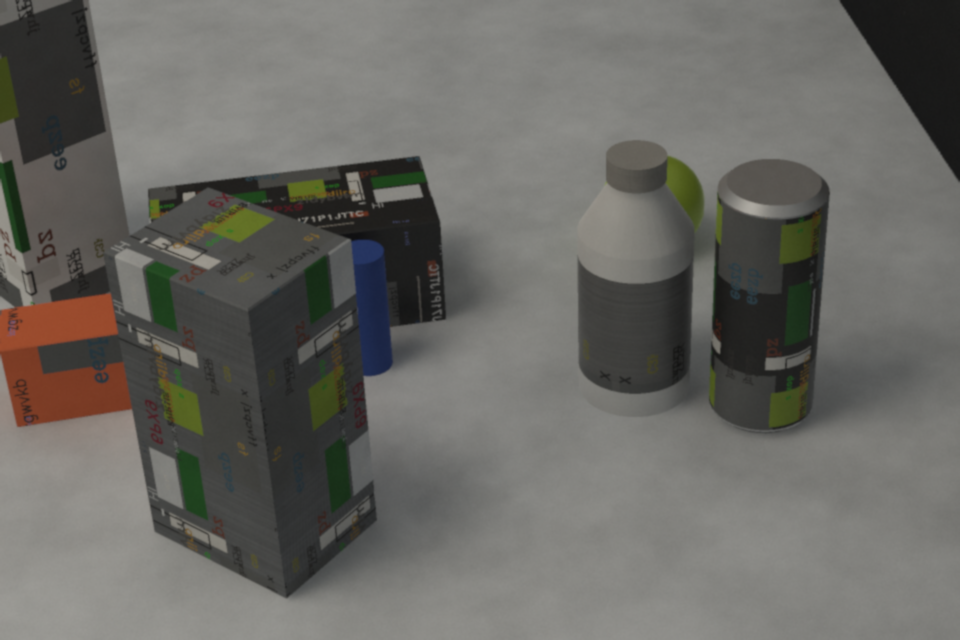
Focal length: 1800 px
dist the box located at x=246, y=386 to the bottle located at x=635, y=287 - 22 cm.
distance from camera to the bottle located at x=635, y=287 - 88 cm.
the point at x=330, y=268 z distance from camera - 77 cm.
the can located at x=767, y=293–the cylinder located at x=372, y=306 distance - 21 cm.
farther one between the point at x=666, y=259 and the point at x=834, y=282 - The point at x=834, y=282.
